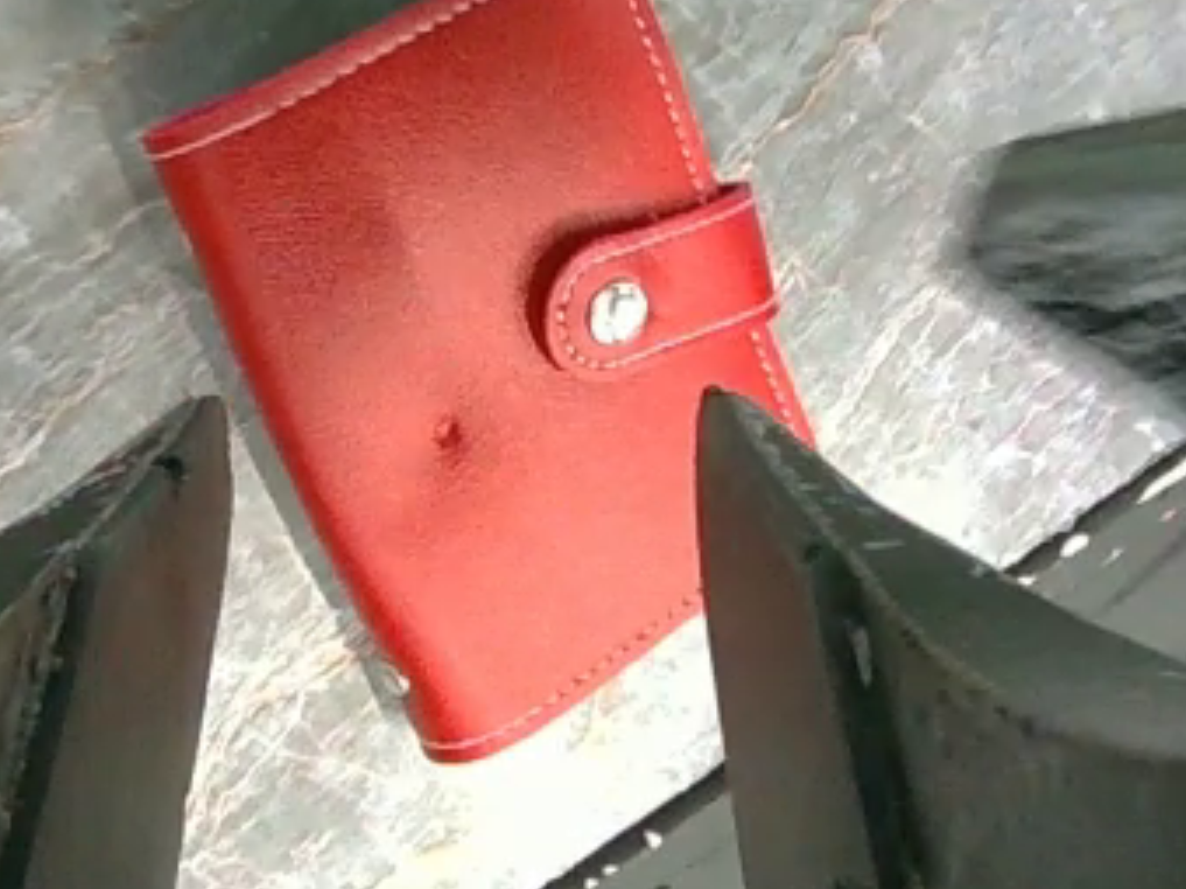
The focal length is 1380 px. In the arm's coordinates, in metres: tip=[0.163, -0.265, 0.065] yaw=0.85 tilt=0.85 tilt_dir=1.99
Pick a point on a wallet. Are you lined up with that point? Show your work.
Wallet: pixel (484, 274)
Spot straight below the gripper: (333, 373)
Offset right in the image ≈ 0.023 m
Offset up in the image ≈ 0.012 m
Image right, in the arm's axes = (cos(yaw), sin(yaw)) = (cos(0.85), sin(0.85)) = (0.660, 0.751)
Image up, in the arm's axes = (-sin(yaw), cos(yaw)) = (-0.751, 0.660)
Move = offset right × image right + offset up × image up = 0.023 × (0.660, 0.751) + 0.012 × (-0.751, 0.660) = (0.006, 0.025) m
Goal = tip + move = (0.163, -0.265) + (0.006, 0.025) = (0.169, -0.240) m
Distance to move = √(0.006² + 0.025²) = 0.026 m
Lined up (within 0.02 m)? 0.026 ≥ 0.02, so no
